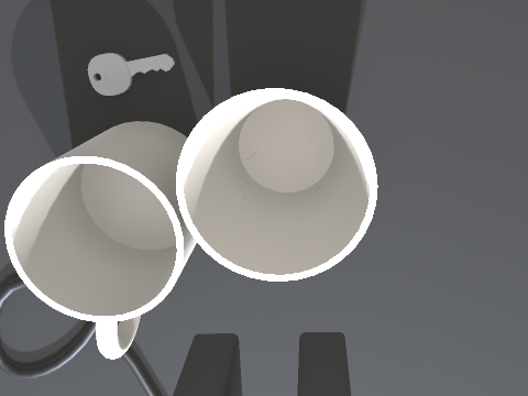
> gripper to the mug near column 103, row 229: go left or go right?
A. left
B. right
A
> Which one's closer to my fingers, the cup near column 276, row 185 or the spot at pixel column 179, row 246?
A. the cup near column 276, row 185
B. the spot at pixel column 179, row 246
B
> on the wrist cam picture how far up or down is the key near column 122, row 70 from where the fingers aim
A. 1.7 inches down
B. 1.7 inches up
B
> Which sits nearest the claw tips: the spot at pixel column 493, row 179 or the spot at pixel column 26, row 212?
A. the spot at pixel column 493, row 179
B. the spot at pixel column 26, row 212
B
> How far in the gripper's pointing direction does the mug near column 103, row 229 lie beyond the fingertips?
A. 4.2 inches
B. 7.7 inches
B
> In this picture, the key near column 122, row 70 is left of the gripper or right?
A. right
B. left
B
> How far ahead of your fingertips is the key near column 122, row 70, counting only the way the gripper faces?
A. 16.4 inches
B. 3.6 inches
C. 7.7 inches
C
